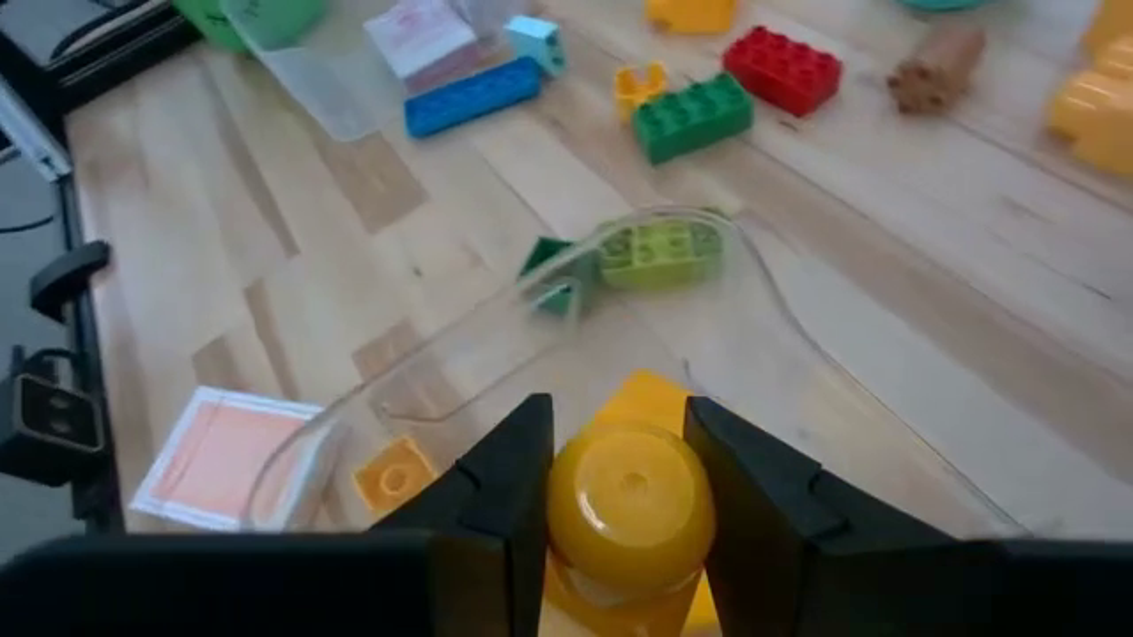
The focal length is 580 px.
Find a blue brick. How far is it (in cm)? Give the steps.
Location: (482, 94)
Edges: (406, 121), (539, 72)
Size in pixels = √((539 − 406)² + (121 − 72)²) = 142 px
Real size ≈ 10.1 cm
Depth = focal length × real size ÷ size in pixels = 580 × 10.1 ÷ 142 = 41.3 cm
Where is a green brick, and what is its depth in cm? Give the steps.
Location: (701, 114)
Edges: (638, 137), (750, 96)
Size in pixels = √((750 − 638)² + (137 − 96)²) = 119 px
Real size ≈ 6.7 cm
Depth = focal length × real size ÷ size in pixels = 580 × 6.7 ÷ 119 = 32.7 cm
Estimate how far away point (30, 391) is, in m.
0.300
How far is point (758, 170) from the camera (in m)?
0.323
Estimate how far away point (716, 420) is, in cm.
9.3
